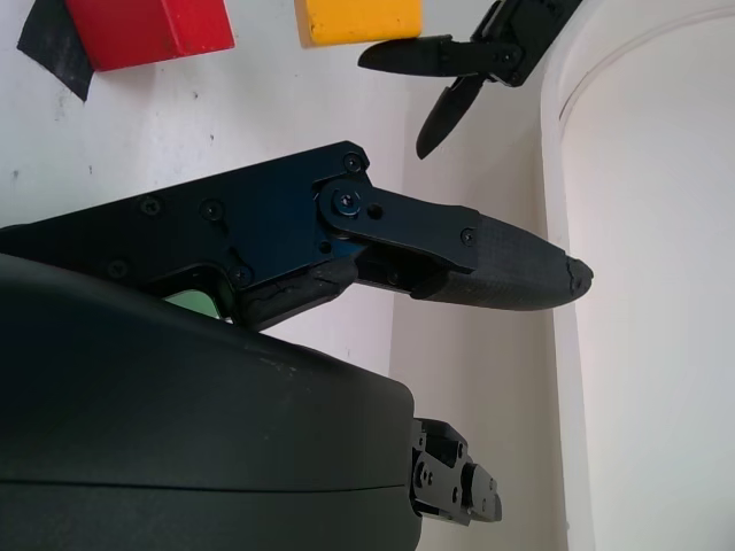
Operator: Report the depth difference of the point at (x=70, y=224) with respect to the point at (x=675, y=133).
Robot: -27.6 inches
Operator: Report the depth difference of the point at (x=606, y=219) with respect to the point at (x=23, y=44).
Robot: 22.8 inches
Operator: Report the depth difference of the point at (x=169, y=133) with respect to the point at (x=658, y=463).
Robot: -14.4 inches
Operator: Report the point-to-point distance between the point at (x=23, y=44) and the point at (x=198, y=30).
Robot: 2.4 inches
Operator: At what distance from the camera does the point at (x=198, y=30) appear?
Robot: 7.3 inches
